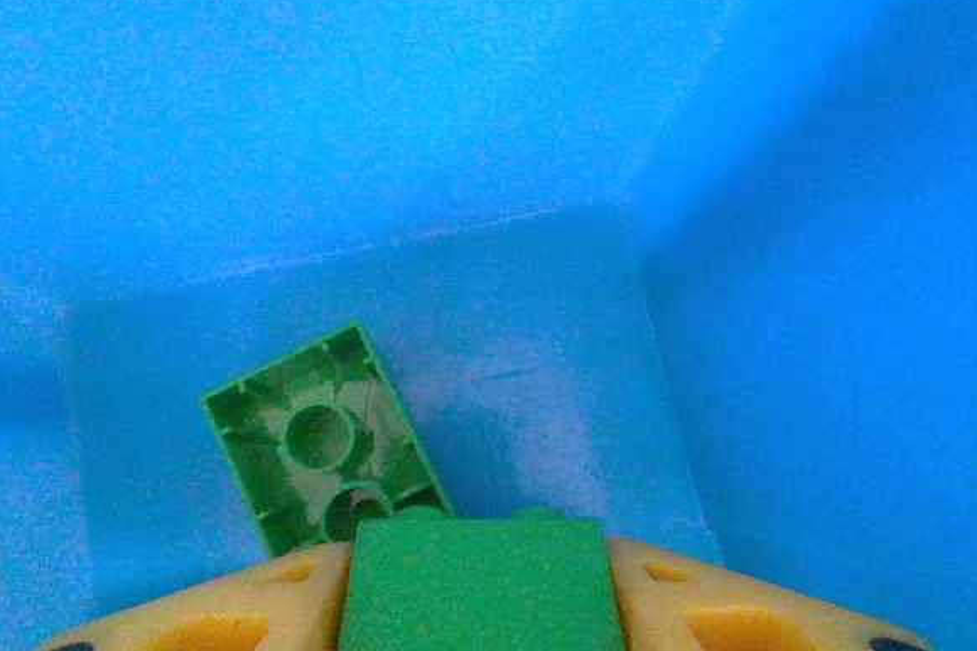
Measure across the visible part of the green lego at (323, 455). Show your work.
Physical size ≈ 3.3 cm
Opposite edges: (243, 493), (407, 416)
Size in the image = √((407 − 243)² + (493 − 416)²) = 181 px
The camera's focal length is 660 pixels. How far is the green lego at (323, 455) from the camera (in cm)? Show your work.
Depth = focal length × physical size / size in the image = 660 × 3.3 / 181 = 12.0 cm
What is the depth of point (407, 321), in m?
0.14
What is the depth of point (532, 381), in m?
0.14
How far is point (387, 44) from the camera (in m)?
0.09
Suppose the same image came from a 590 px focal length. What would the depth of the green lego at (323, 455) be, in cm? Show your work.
Depth = focal length × physical size / size in the image = 590 × 3.3 / 181 = 10.8 cm
